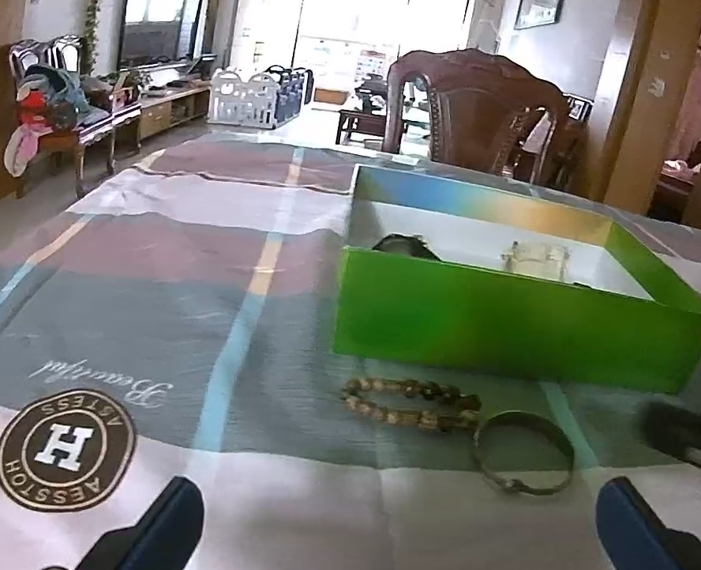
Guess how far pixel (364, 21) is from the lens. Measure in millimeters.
5350 mm.

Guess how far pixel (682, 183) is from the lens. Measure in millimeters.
3259 mm.

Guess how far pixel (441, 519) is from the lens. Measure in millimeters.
200 mm.

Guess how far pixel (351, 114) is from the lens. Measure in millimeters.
3561 mm.

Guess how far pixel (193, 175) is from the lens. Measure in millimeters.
587 mm.

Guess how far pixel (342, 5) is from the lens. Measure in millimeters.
5268 mm.

